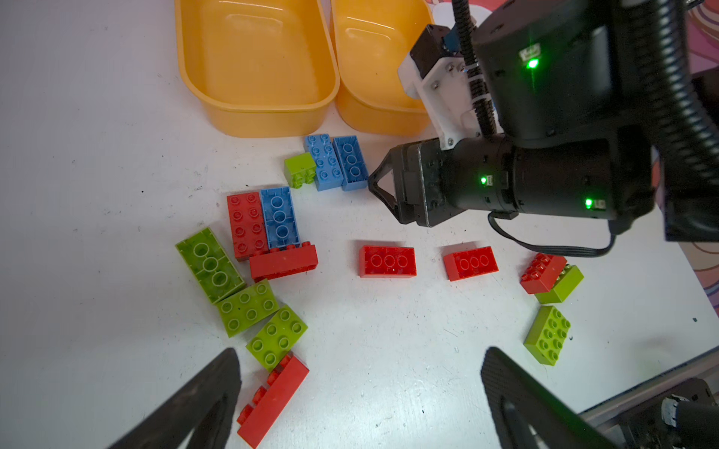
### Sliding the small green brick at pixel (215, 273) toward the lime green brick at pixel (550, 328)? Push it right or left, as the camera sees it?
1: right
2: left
1

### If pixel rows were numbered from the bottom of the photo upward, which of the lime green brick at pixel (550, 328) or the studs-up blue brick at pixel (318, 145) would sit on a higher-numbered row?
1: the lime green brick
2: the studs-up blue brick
2

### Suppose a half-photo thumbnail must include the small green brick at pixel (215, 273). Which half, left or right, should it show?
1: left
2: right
1

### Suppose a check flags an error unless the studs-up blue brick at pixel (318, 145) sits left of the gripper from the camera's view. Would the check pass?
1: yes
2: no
1

